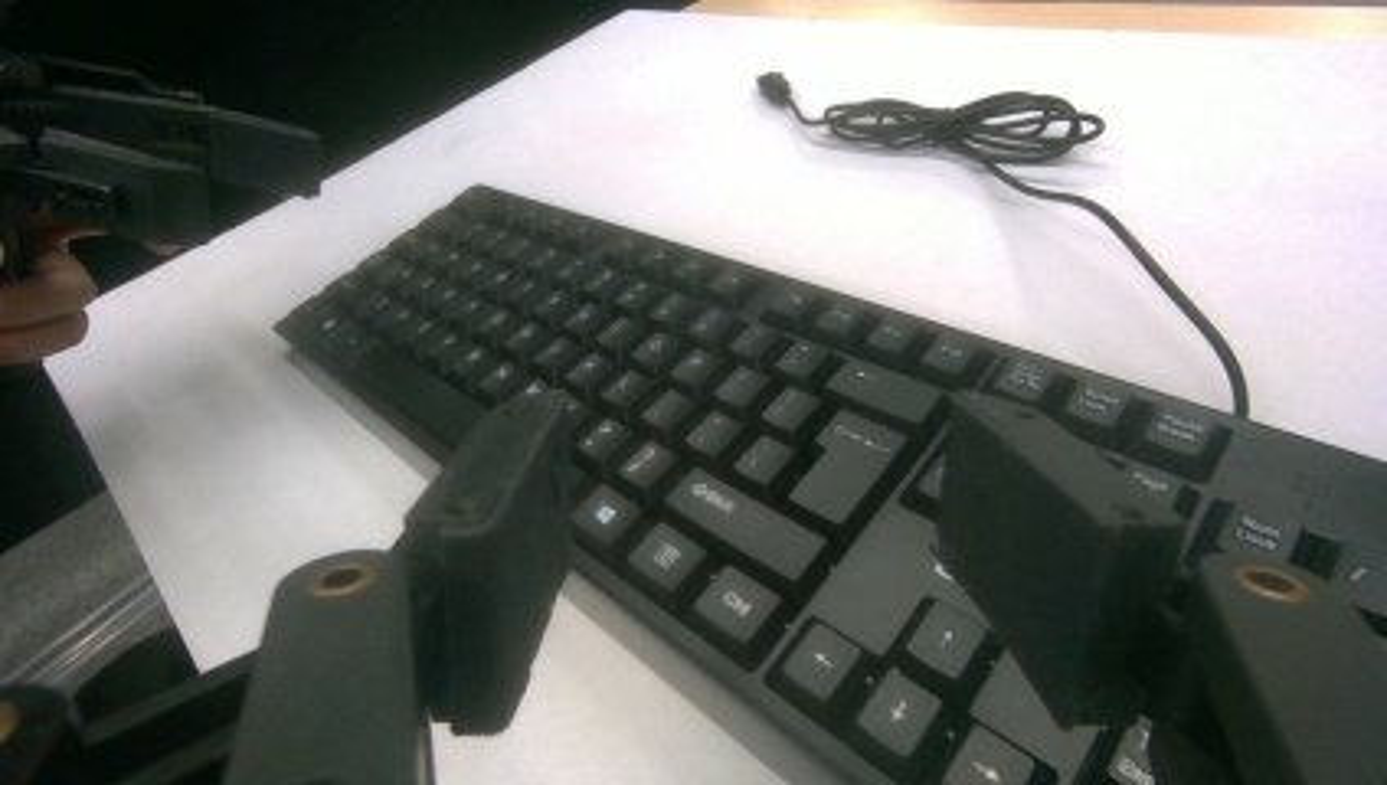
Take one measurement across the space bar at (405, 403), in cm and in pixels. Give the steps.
True size ≈ 2.1 cm
Edges: (393, 421), (428, 374)
Size in the image = √((428 − 393)² + (421 − 374)²) = 59 px
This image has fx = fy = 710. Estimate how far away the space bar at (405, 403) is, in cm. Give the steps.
Depth = focal length × true size ÷ size in the image = 710 × 2.1 ÷ 59 = 25.3 cm
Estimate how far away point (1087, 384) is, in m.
0.19
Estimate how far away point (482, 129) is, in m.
0.49
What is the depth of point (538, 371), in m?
0.25
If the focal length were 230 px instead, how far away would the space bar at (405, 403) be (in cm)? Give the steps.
Depth = focal length × true size ÷ size in the image = 230 × 2.1 ÷ 59 = 8.2 cm
